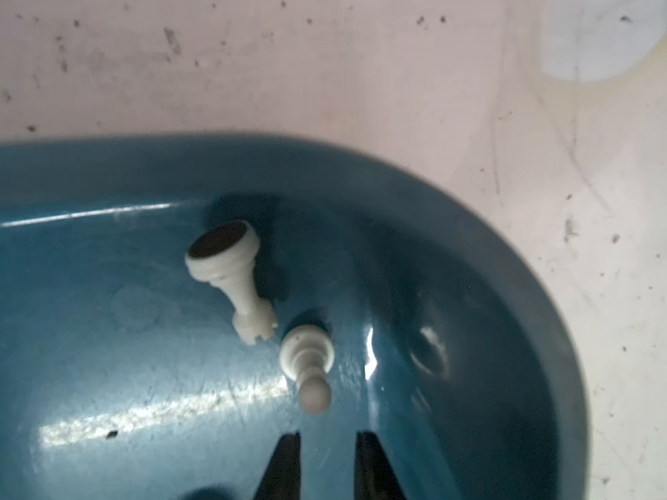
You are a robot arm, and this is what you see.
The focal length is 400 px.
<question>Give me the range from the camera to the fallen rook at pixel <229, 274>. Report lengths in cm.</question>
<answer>9.5 cm</answer>
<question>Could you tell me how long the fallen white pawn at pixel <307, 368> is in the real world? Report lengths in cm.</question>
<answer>2.2 cm</answer>
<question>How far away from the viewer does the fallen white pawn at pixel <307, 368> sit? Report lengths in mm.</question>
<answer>107 mm</answer>
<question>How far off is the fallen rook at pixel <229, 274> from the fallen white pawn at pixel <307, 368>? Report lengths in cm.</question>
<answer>3.3 cm</answer>
